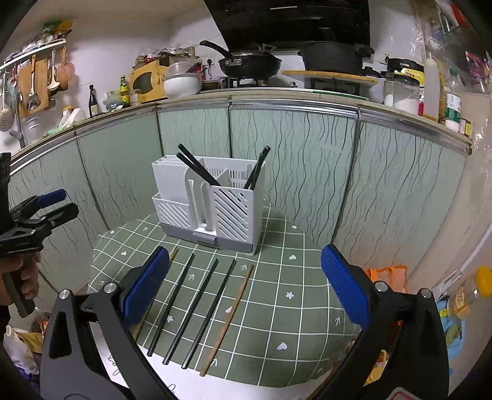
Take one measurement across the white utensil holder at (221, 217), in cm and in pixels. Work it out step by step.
Actual span ≈ 18.7 cm
Opposite edges: (204, 244), (209, 157)
Span in pixels = √((209 - 204)² + (244 - 157)²) = 87 px
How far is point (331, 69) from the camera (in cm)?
57.0
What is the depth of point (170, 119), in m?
0.815
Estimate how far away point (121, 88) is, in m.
0.997
